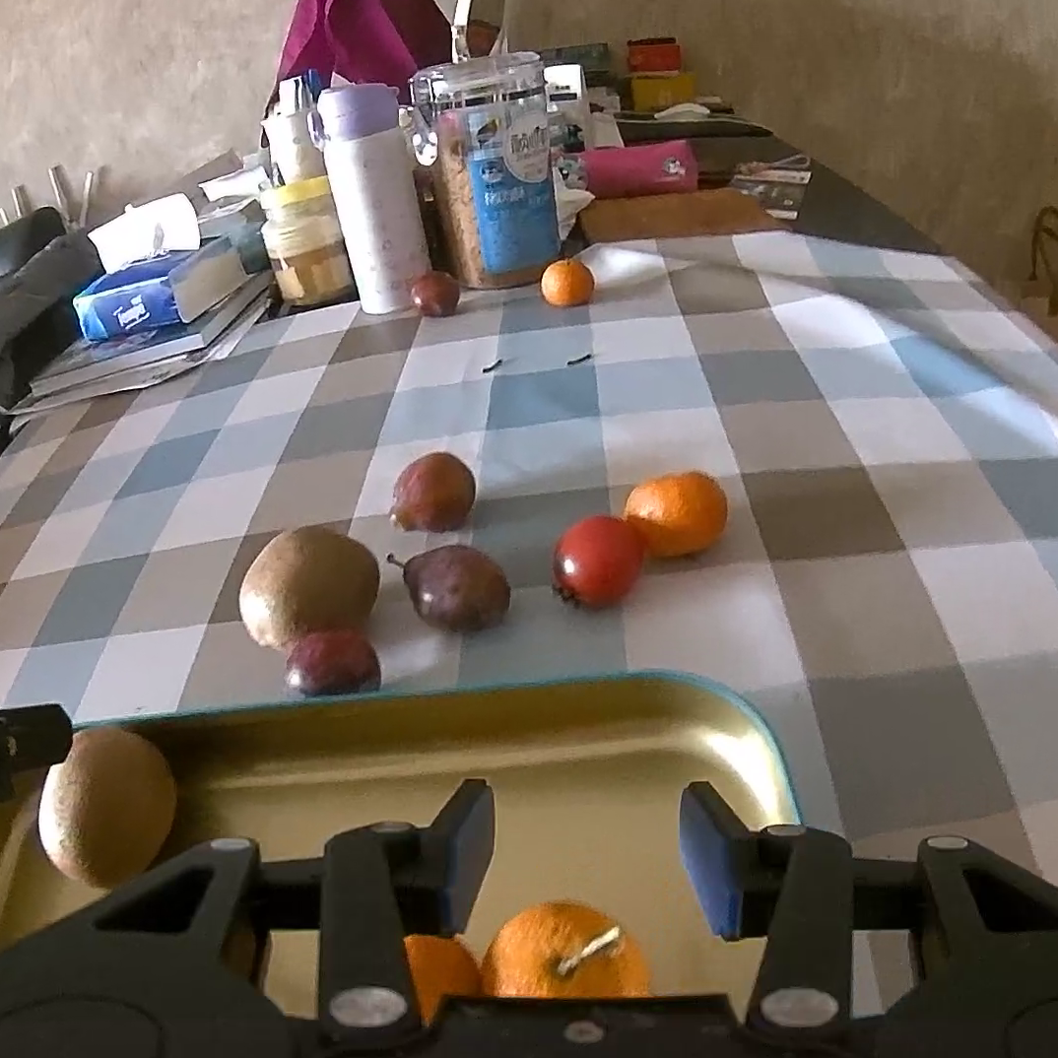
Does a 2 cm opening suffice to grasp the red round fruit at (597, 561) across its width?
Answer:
Nope.
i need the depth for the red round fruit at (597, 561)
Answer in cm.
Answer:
~27.6 cm.
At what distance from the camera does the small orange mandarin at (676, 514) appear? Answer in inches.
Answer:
~11.1 in.
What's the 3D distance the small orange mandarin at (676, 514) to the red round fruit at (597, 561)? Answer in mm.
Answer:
~37 mm.
